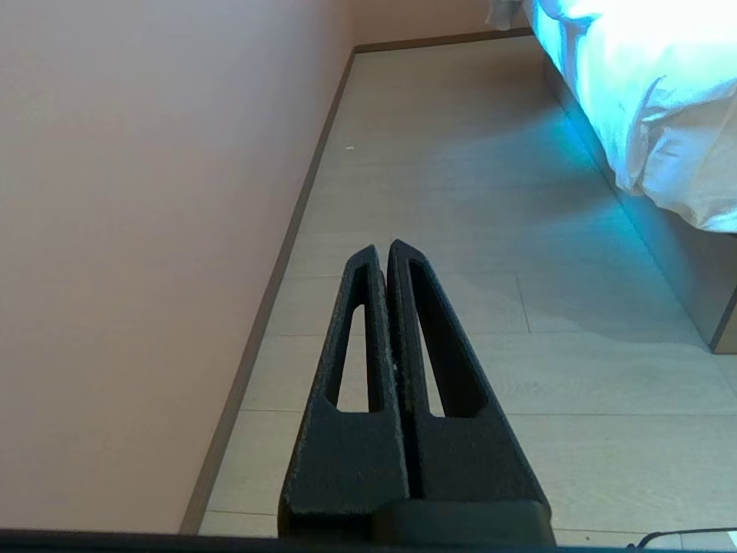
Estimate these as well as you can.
<question>Camera distance of the spot at 362,78?
(A) 95 in
(B) 146 in</question>
<answer>(A)</answer>
<question>Let me know how far beyond the spot at 12,359 the spot at 124,518 sits along the viewing direction.
(A) 4 in
(B) 2 in
(C) 6 in</question>
<answer>(C)</answer>
<question>I want the one farther from the camera, the spot at 75,230 or the spot at 252,187.
(A) the spot at 252,187
(B) the spot at 75,230</question>
<answer>(A)</answer>
<question>From this vantage point, how far off is the spot at 166,317?
(A) 9 in
(B) 16 in
(C) 28 in
(D) 50 in</question>
<answer>(C)</answer>
<question>Check: the spot at 716,89 nearer than 47 in to camera?
(A) Yes
(B) No</question>
<answer>(A)</answer>
<question>What is the true 3D distance from the spot at 252,187 to the spot at 12,359?
(A) 13 in
(B) 28 in</question>
<answer>(B)</answer>
